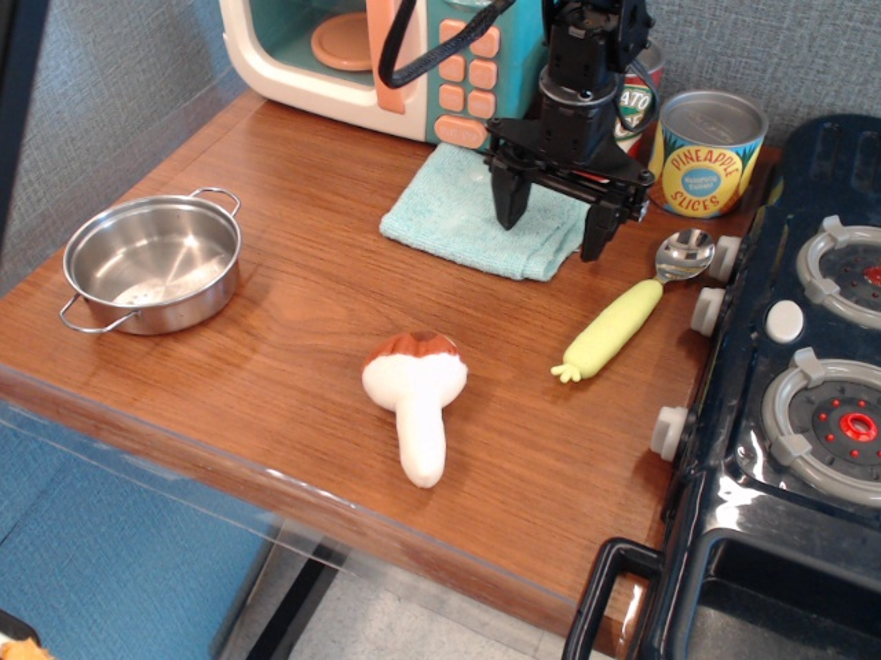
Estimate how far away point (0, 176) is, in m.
0.151
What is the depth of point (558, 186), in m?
0.487
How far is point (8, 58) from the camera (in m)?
0.143
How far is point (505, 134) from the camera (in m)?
0.478
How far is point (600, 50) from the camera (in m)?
0.404
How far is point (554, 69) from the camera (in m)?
0.426
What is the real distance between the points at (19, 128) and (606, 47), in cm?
31.7
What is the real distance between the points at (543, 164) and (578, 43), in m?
0.092
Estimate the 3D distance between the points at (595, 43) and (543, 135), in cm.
6.7
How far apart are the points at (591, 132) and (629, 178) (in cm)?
3.3
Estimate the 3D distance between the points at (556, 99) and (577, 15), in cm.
4.1
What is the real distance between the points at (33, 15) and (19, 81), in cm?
1.2
